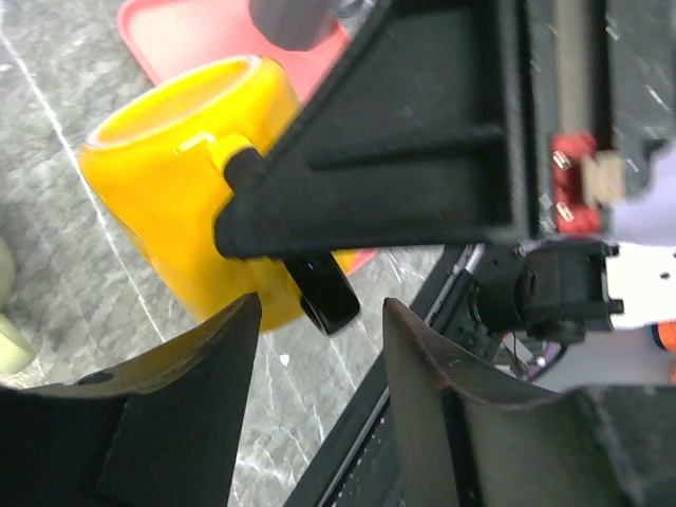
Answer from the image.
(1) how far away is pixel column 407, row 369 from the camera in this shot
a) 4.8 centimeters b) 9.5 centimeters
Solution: b
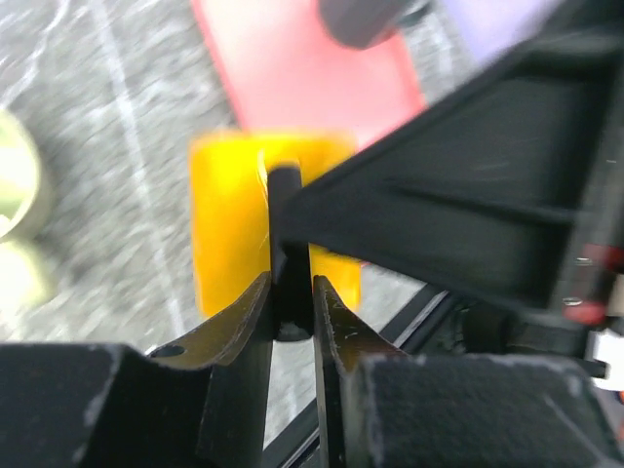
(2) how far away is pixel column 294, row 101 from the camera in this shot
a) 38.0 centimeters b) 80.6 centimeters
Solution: a
